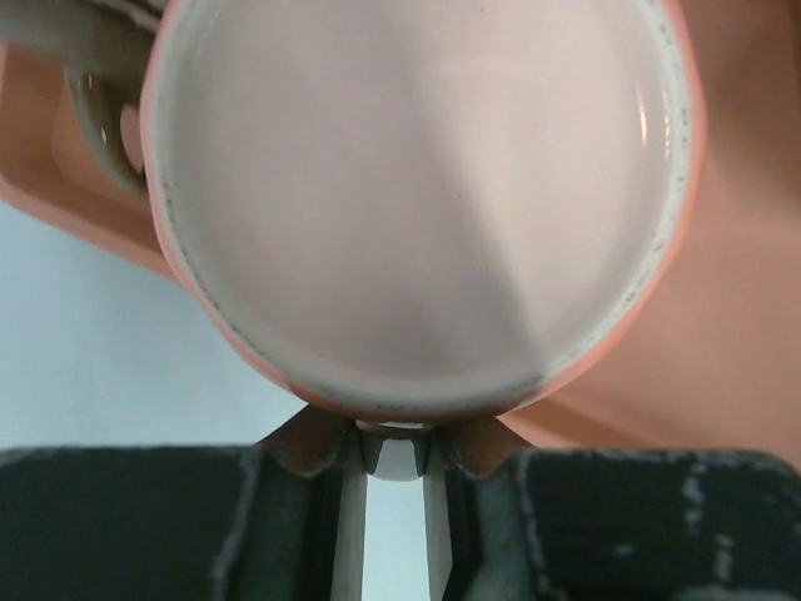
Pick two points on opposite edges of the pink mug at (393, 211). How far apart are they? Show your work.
Real size ≈ 8.3 cm
Edges: (153, 211), (686, 211)
Apparent size = 686 - 153 = 533 px
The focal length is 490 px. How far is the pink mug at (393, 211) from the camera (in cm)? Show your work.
Depth = focal length × real size / apparent size = 490 × 8.3 / 533 = 7.6 cm
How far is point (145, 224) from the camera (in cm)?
17.6
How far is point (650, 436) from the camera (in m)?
0.178
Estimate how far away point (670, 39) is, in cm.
7.5
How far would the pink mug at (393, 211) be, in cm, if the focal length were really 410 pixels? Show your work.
Depth = focal length × real size / apparent size = 410 × 8.3 / 533 = 6.4 cm
